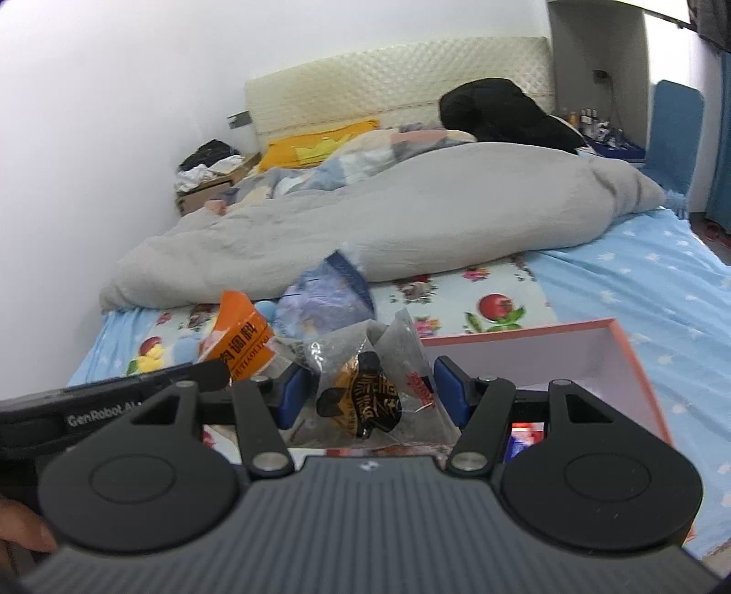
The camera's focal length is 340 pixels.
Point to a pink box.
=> [601, 355]
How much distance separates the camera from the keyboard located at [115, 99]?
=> I can't see the keyboard here.
